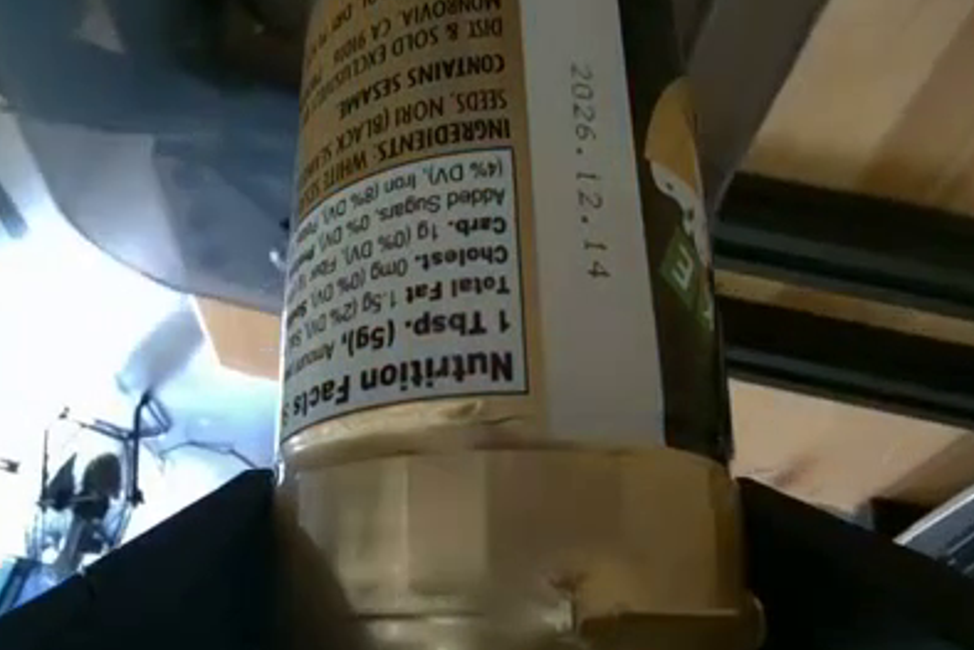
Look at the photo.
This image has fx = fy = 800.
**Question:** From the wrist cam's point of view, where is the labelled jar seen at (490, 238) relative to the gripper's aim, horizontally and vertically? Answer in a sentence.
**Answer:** The offset is 0.3 cm left and 3.9 cm up.

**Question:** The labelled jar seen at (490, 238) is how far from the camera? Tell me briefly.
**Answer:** About 8.9 cm.

